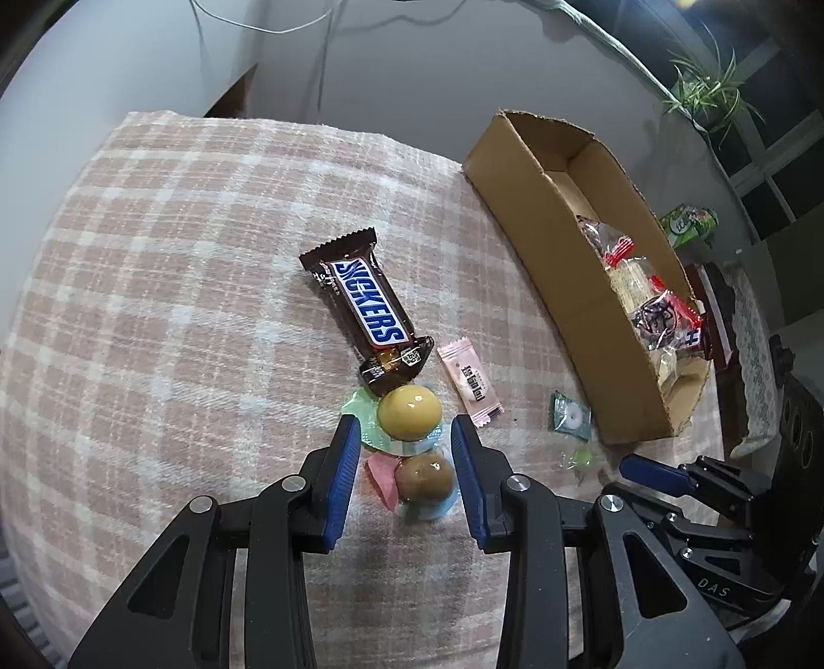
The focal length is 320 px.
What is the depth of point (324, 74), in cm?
43.1
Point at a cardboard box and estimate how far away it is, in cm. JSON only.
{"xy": [536, 170], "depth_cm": 16.3}
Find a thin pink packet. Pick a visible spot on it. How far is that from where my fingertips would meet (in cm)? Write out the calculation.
Where the fingertips would meet: at (406, 423), depth: about 13.1 cm
Thin pink packet: at (459, 356), depth: about 17.2 cm
Forward = object depth - fingertip depth = 17.2 - 13.1 = 4.1 cm
Right of the fingertips: about 2.9 cm
Down from the fingertips: about -2.7 cm
Distance = sqrt(forward^2 + right^2 + down^2) = sqrt(4.1^2 + 2.9^2 + (-2.7)^2) = 5.7 cm
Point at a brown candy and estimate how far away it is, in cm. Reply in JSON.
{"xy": [425, 477], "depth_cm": 13.4}
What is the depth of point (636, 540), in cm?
4.9
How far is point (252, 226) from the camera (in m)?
0.155
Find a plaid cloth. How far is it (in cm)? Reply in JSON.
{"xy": [175, 361], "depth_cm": 12.2}
